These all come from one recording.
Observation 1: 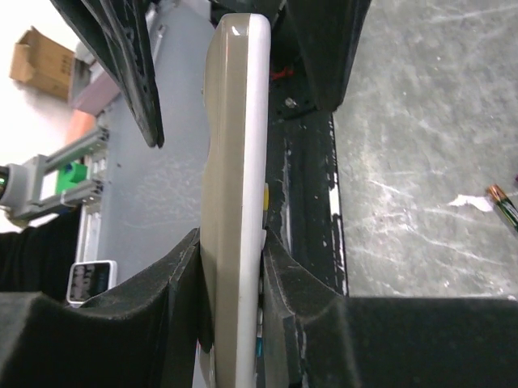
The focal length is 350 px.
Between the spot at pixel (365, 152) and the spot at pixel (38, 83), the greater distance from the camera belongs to the spot at pixel (38, 83).
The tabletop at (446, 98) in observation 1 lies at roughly 0.343 metres from the camera.
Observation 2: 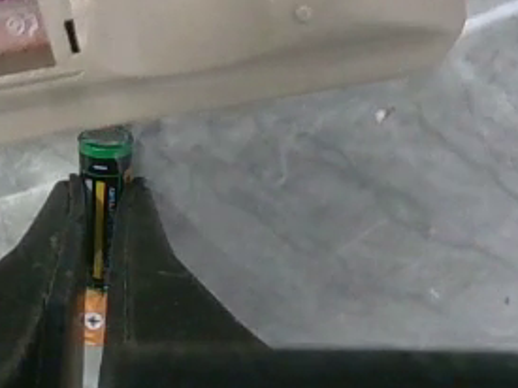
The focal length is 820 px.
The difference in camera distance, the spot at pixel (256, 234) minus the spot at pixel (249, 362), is 0.124 metres.
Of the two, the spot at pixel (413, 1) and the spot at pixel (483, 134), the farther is the spot at pixel (483, 134).
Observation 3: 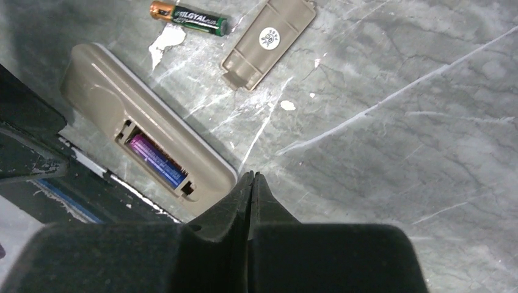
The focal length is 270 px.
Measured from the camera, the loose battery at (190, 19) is 0.141 metres away.
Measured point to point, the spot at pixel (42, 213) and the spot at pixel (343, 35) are 0.317 metres apart.
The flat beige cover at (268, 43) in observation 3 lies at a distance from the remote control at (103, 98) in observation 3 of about 0.109 metres.
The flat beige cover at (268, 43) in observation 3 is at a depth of 0.142 metres.
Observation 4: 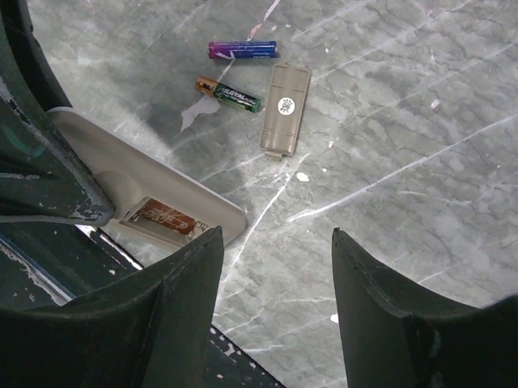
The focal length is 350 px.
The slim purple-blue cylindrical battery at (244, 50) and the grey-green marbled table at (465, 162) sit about 0.156 metres from each other.
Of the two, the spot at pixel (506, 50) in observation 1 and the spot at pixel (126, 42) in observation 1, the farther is the spot at pixel (506, 50) in observation 1.
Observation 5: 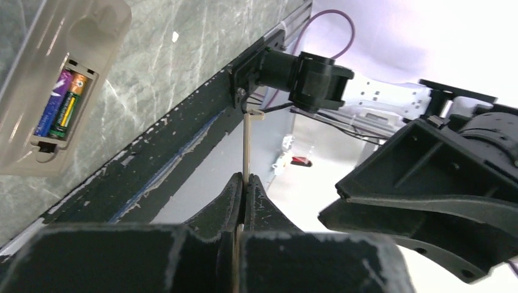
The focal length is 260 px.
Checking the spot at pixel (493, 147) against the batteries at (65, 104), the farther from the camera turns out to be the spot at pixel (493, 147).
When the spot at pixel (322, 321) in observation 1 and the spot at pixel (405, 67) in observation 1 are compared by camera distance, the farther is the spot at pixel (405, 67) in observation 1.
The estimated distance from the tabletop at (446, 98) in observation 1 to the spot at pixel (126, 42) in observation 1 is 0.324 metres.
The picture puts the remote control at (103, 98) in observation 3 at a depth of 0.166 metres.
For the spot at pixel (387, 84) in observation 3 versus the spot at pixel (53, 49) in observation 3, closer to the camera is the spot at pixel (387, 84) in observation 3.
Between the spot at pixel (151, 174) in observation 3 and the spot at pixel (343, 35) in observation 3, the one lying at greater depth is the spot at pixel (151, 174) in observation 3.
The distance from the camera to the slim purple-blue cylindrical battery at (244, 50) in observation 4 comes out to 0.218 metres.
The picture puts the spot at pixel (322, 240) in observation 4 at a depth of 0.242 metres.
